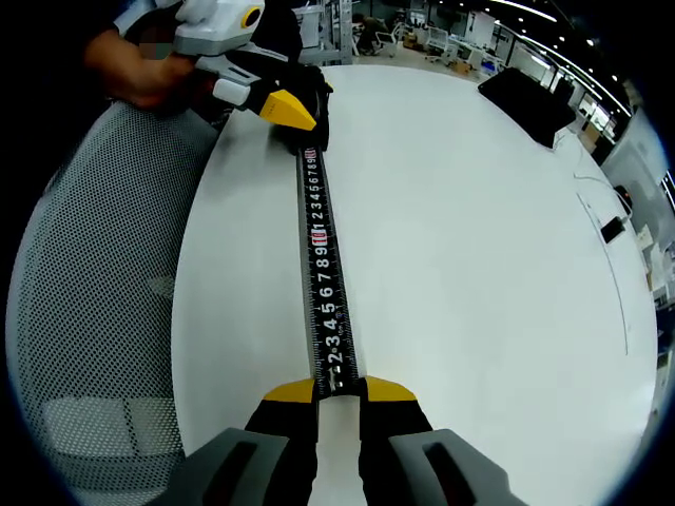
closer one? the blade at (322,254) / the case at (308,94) blade
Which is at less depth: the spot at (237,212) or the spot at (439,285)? spot at (439,285)
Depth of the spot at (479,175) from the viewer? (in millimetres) 195
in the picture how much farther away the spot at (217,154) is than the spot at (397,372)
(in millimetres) 92
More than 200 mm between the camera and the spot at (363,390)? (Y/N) N
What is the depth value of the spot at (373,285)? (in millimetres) 151
